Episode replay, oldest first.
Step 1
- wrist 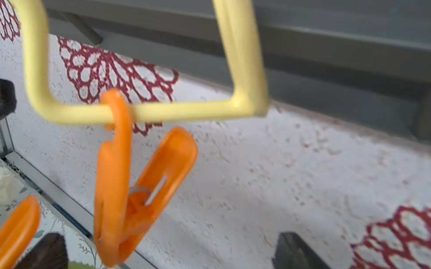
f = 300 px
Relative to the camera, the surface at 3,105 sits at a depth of 0.135 m.
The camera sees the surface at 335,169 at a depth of 0.247 m.
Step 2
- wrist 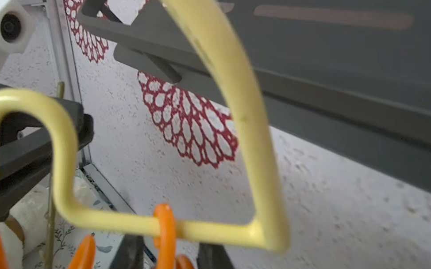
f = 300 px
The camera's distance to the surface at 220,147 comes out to 0.344 m.
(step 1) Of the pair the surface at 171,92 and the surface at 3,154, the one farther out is the surface at 3,154.
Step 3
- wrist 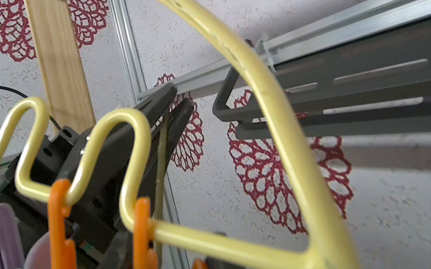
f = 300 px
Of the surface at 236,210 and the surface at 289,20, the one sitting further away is the surface at 236,210.
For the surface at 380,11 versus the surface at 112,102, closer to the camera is the surface at 380,11.
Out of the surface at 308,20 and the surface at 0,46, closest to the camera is the surface at 308,20.
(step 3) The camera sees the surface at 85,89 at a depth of 0.329 m.
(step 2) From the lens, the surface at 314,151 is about 0.261 m away.
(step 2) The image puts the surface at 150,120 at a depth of 0.435 m.
